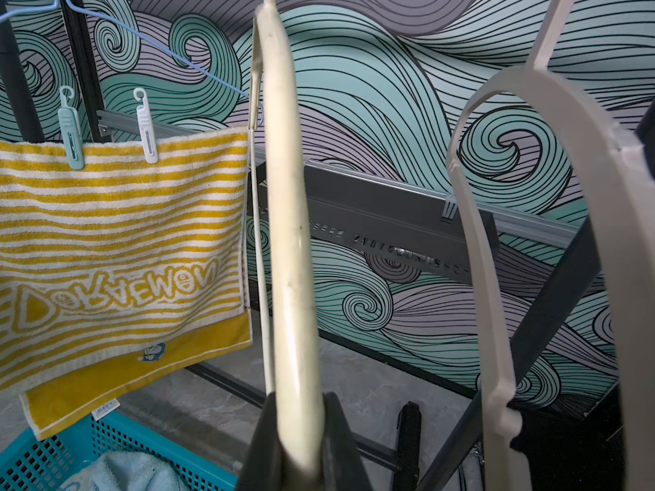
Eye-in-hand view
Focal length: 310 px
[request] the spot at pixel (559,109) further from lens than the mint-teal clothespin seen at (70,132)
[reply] no
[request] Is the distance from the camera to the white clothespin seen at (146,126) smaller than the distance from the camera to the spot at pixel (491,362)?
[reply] no
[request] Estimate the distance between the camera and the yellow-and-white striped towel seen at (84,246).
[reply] I'd estimate 34.9 cm.
